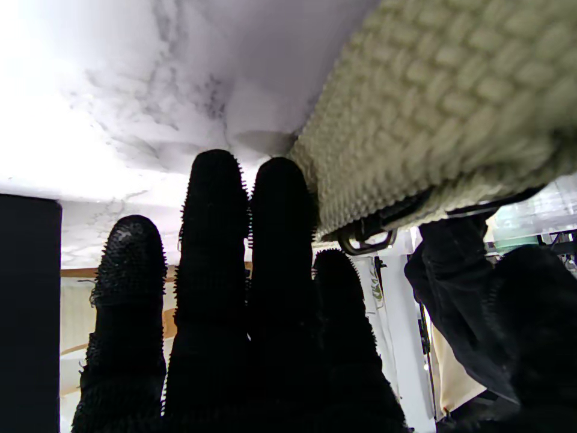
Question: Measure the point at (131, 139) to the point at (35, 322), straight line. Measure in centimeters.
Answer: ~10 centimeters

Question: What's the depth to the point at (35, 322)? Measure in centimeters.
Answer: ~14 centimeters

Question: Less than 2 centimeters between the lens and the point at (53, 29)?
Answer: no

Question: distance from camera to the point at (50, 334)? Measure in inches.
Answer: ~6 inches

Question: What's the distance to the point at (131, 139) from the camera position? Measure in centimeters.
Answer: ~11 centimeters

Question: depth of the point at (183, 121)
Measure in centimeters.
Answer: ~10 centimeters

